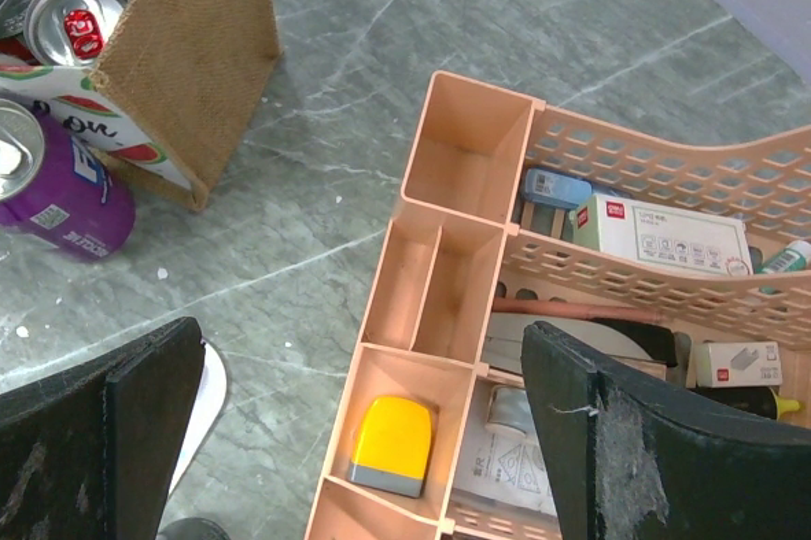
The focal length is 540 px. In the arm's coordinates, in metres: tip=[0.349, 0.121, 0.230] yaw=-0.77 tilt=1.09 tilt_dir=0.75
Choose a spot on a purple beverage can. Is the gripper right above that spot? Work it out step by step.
Purple beverage can: at (10, 169)
Going straight down, the gripper lands at: (347, 356)
Gap right in the image: about -0.166 m
Gap up in the image: about 0.082 m
Image right, in the arm's axes = (cos(yaw), sin(yaw)) = (cos(-0.77), sin(-0.77)) = (0.718, -0.696)
Image up, in the arm's axes = (-sin(yaw), cos(yaw)) = (0.696, 0.718)
Move = gap right * image right + gap up * image up = -0.166 * (0.718, -0.696) + 0.082 * (0.696, 0.718) = (-0.062, 0.174) m
Target = tip + move = (0.349, 0.121) + (-0.062, 0.174) = (0.287, 0.295) m
Length of the move = sqrt((-0.062)^2 + 0.174^2) = 0.185 m
Lined up (within 0.02 m)? 0.185 >= 0.02, so no
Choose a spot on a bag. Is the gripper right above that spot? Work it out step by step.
Bag: at (190, 55)
Going straight down, the gripper lands at: (347, 356)
Gap right in the image: about -0.090 m
Gap up in the image: about 0.153 m
Image right, in the arm's axes = (cos(yaw), sin(yaw)) = (cos(-0.77), sin(-0.77)) = (0.718, -0.696)
Image up, in the arm's axes = (-sin(yaw), cos(yaw)) = (0.696, 0.718)
Move = gap right * image right + gap up * image up = -0.090 * (0.718, -0.696) + 0.153 * (0.696, 0.718) = (0.042, 0.172) m
Target = tip + move = (0.349, 0.121) + (0.042, 0.172) = (0.391, 0.293) m
Length of the move = sqrt(0.042^2 + 0.172^2) = 0.177 m
Lined up (within 0.02 m)? 0.177 >= 0.02, so no
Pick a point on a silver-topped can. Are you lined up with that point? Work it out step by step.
Silver-topped can: at (72, 21)
Going straight down, the gripper lands at: (347, 356)
Gap right in the image: about -0.136 m
Gap up in the image: about 0.148 m
Image right, in the arm's axes = (cos(yaw), sin(yaw)) = (cos(-0.77), sin(-0.77)) = (0.718, -0.696)
Image up, in the arm's axes = (-sin(yaw), cos(yaw)) = (0.696, 0.718)
Move = gap right * image right + gap up * image up = -0.136 * (0.718, -0.696) + 0.148 * (0.696, 0.718) = (0.005, 0.201) m
Target = tip + move = (0.349, 0.121) + (0.005, 0.201) = (0.354, 0.322) m
Length of the move = sqrt(0.005^2 + 0.201^2) = 0.201 m
Lined up (within 0.02 m)? 0.201 >= 0.02, so no
